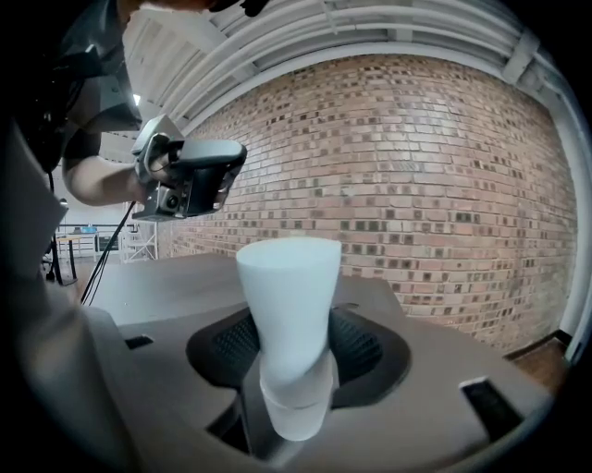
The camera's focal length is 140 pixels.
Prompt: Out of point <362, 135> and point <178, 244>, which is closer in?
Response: point <362, 135>

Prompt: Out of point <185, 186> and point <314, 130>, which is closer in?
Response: point <185, 186>

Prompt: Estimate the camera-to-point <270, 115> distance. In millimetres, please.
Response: around 896 mm

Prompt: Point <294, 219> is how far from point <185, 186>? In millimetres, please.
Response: around 668 mm

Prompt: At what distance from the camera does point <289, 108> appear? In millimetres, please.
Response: around 827 mm

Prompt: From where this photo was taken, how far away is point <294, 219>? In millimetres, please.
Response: around 816 mm

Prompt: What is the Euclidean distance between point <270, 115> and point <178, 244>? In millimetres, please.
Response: around 1819 mm

